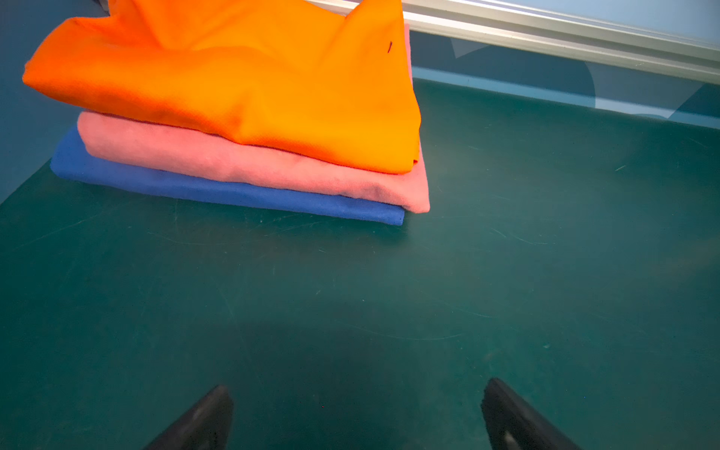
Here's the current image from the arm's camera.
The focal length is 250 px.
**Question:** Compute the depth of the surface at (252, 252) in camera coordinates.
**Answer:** 0.179 m

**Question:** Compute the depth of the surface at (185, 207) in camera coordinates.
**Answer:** 0.190 m

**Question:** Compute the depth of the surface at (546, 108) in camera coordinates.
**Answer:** 0.344 m

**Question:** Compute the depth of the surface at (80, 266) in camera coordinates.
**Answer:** 0.159 m

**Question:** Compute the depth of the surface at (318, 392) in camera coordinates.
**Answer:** 0.140 m

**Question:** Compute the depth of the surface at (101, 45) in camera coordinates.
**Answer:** 0.143 m

